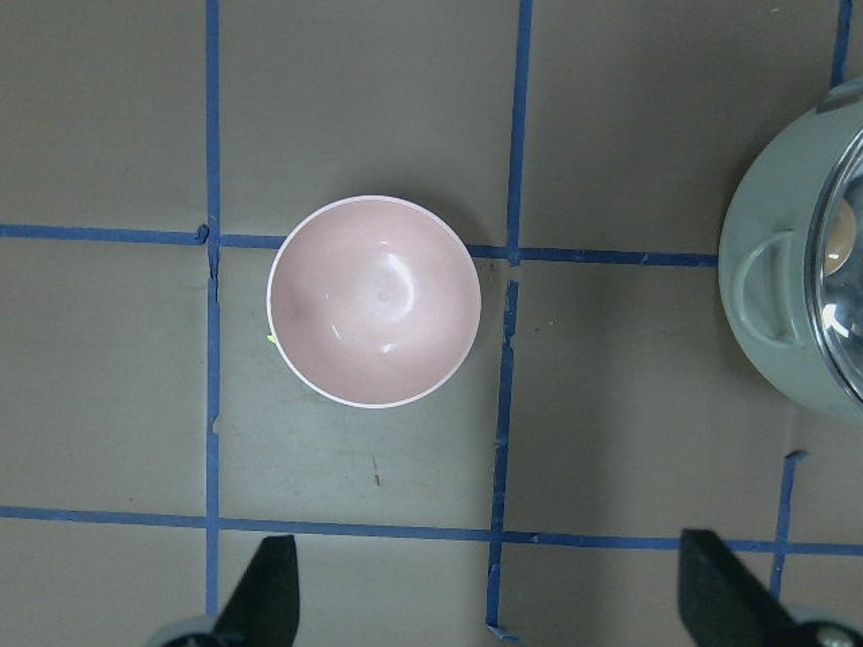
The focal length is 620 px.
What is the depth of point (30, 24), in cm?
47.8
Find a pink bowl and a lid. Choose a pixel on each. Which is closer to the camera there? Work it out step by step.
Pink bowl: at (372, 289), depth ≈ 49.5 cm
Lid: at (840, 256), depth ≈ 43.7 cm
Depths: 43.7 < 49.5
Closer to the camera: lid
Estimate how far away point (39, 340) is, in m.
0.51
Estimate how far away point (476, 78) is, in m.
0.48
